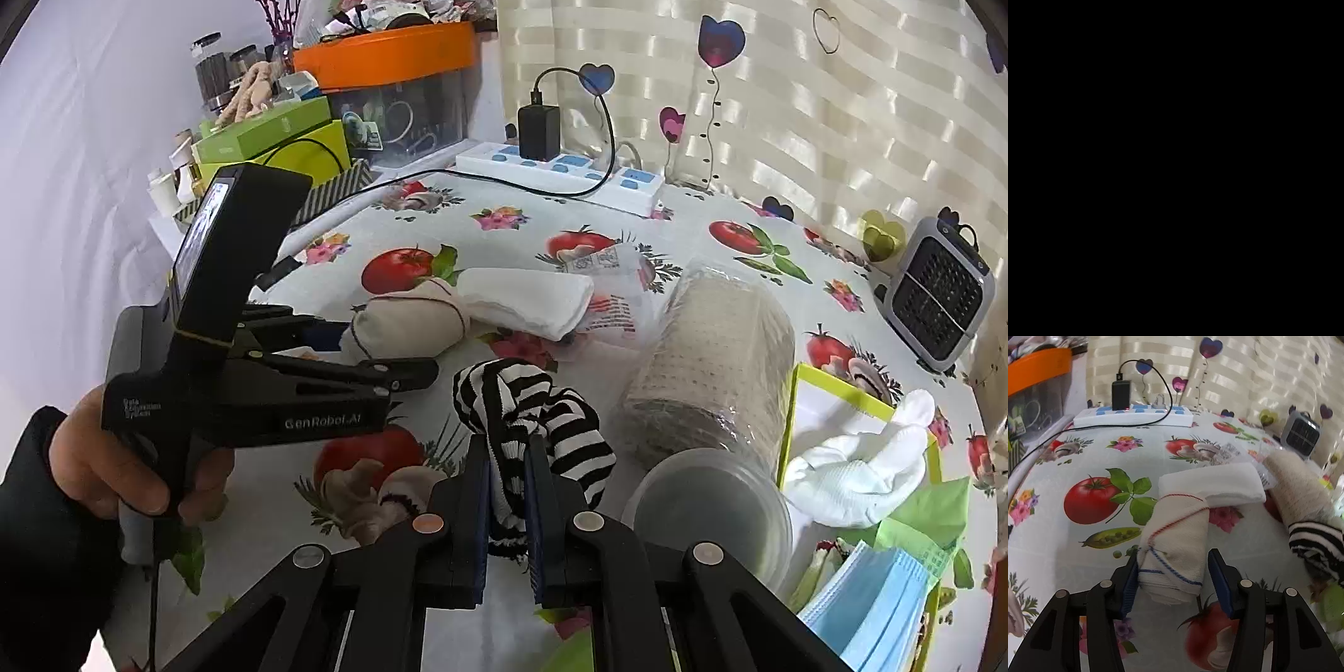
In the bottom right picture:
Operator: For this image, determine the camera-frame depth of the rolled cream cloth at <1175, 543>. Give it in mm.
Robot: about 90 mm
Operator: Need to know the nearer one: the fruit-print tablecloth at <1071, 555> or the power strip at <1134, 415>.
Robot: the fruit-print tablecloth
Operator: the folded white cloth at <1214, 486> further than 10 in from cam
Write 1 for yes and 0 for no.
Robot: 0
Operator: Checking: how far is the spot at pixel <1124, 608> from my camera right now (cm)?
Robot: about 6.2 cm
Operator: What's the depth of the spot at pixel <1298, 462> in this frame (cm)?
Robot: about 16.3 cm
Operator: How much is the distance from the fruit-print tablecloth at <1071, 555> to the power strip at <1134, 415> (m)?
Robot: about 0.278 m
